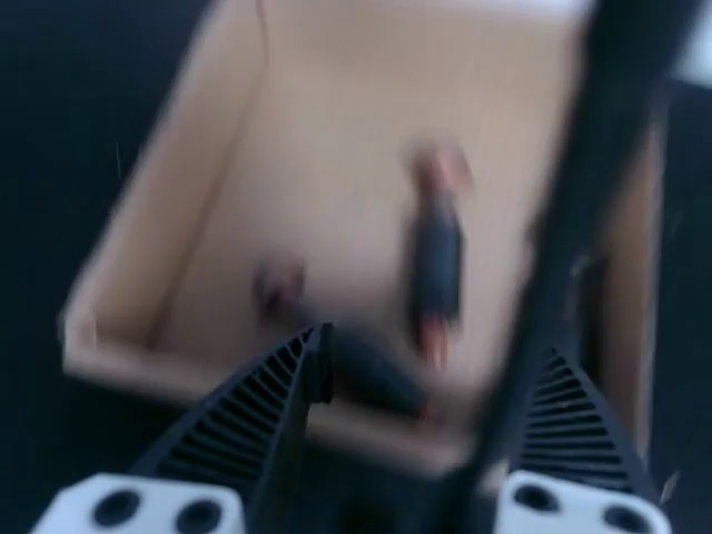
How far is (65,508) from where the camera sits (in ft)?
0.231

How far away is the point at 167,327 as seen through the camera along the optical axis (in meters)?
0.188

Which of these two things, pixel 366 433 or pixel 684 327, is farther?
pixel 684 327

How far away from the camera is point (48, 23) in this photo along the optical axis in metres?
0.264

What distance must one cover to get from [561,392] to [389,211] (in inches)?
4.88

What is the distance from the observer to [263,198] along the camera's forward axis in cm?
21.2

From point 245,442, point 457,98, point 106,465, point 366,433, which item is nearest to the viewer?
point 245,442

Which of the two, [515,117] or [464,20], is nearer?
[464,20]

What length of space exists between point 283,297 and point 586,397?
0.121 m

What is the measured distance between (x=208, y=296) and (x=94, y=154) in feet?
0.303

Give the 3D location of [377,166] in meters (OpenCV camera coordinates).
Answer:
(0.004, -0.044, 0.219)

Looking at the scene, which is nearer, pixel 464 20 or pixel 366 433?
pixel 366 433

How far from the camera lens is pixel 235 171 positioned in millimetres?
219

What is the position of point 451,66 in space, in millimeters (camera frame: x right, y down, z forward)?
(34, -83, 209)

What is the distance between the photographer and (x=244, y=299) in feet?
0.627

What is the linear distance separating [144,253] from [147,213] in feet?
0.044

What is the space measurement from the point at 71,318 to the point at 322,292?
0.082m

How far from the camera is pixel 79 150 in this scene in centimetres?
22.5

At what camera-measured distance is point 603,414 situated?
3.50 inches

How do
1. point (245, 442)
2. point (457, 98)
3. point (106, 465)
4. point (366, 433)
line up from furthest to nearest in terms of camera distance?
point (457, 98), point (106, 465), point (366, 433), point (245, 442)

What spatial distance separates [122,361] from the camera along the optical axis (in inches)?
5.58

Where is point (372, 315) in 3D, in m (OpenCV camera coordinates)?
(0.002, 0.018, 0.186)

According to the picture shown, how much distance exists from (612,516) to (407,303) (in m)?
0.123
